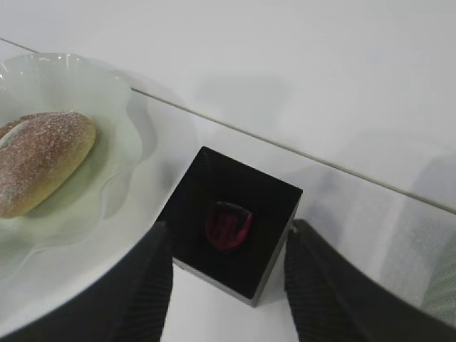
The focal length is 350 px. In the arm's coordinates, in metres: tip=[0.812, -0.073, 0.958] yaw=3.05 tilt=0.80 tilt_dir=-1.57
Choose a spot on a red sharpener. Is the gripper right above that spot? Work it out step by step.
Red sharpener: at (228, 225)
Spot straight below the gripper: (245, 267)
Offset right in the picture ≈ -0.013 m
Offset up in the picture ≈ 0.034 m
Picture right, in the arm's axes = (cos(yaw), sin(yaw)) = (cos(3.05), sin(3.05)) = (-0.996, 0.091)
Picture up, in the arm's axes = (-sin(yaw), cos(yaw)) = (-0.091, -0.996)
Move = offset right × picture right + offset up × picture up = -0.013 × (-0.996, 0.091) + 0.034 × (-0.091, -0.996) = (0.010, -0.035) m
Goal = tip + move = (0.812, -0.073) + (0.010, -0.035) = (0.822, -0.108) m
Length of the move = √(0.010² + (-0.035)²) = 0.036 m
Lined up (within 0.02 m)? 0.036 ≥ 0.02, so no
